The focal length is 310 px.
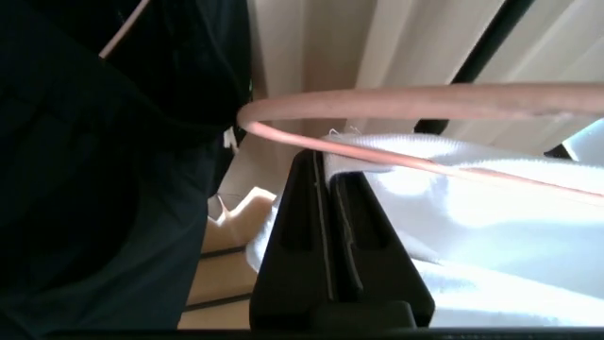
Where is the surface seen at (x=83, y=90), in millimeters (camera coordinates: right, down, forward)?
(-118, -44, 165)

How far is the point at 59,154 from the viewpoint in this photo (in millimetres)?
168

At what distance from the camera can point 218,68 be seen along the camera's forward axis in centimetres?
25.1

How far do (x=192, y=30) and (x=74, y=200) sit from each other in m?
0.14

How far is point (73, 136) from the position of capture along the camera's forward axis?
0.562ft

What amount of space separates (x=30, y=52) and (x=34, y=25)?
0.040 feet

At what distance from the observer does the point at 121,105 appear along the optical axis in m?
0.18

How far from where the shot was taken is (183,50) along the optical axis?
0.24m

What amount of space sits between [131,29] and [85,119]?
9.1cm

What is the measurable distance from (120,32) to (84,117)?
3.20 inches

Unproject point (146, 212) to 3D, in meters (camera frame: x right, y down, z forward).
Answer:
(-0.107, 0.030, 0.215)

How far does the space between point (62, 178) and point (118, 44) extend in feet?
0.35

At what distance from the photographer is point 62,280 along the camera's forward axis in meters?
0.19

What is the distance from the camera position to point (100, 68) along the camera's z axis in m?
0.17

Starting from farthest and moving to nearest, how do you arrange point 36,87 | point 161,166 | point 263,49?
point 263,49
point 161,166
point 36,87

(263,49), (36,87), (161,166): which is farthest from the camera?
(263,49)

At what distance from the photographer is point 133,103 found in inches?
7.29

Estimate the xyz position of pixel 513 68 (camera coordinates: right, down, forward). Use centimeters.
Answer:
(45.6, -21.6, 64.5)

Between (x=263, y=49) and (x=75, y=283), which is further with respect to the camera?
(x=263, y=49)

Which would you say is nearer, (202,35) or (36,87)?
(36,87)

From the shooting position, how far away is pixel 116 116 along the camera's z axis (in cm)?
18.4

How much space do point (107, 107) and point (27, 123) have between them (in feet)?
0.12

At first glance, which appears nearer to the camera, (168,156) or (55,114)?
(55,114)
